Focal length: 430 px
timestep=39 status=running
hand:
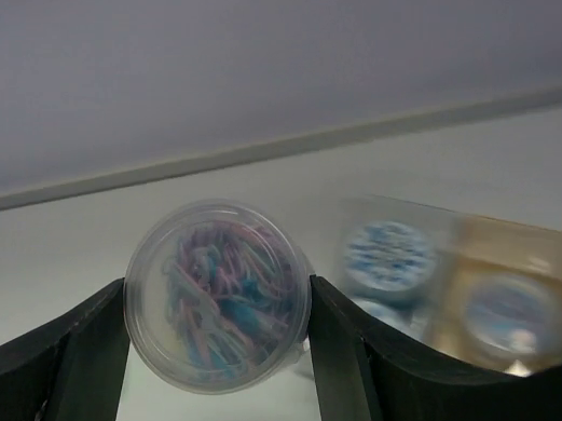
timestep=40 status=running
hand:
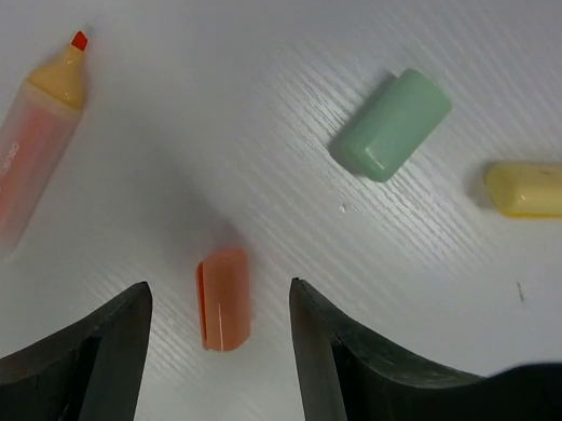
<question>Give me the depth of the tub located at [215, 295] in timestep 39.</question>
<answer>132 mm</answer>
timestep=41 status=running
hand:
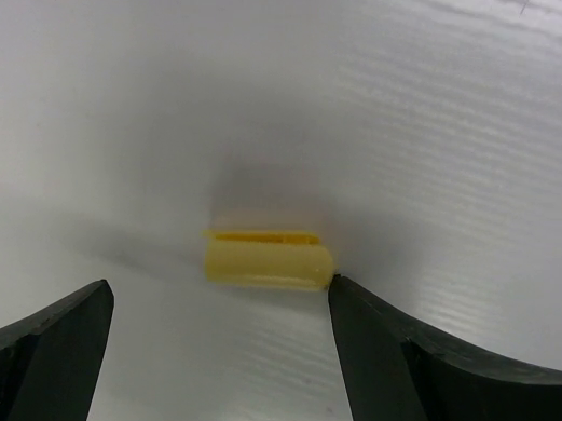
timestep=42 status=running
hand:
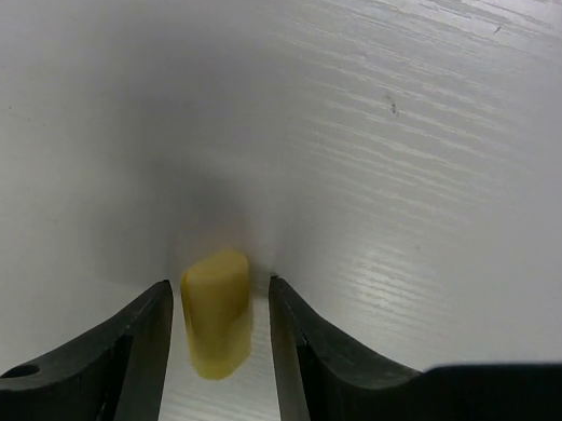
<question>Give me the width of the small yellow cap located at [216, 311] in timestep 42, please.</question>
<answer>23 mm</answer>
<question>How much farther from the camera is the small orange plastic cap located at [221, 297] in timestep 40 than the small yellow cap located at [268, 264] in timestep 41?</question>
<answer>31 mm</answer>
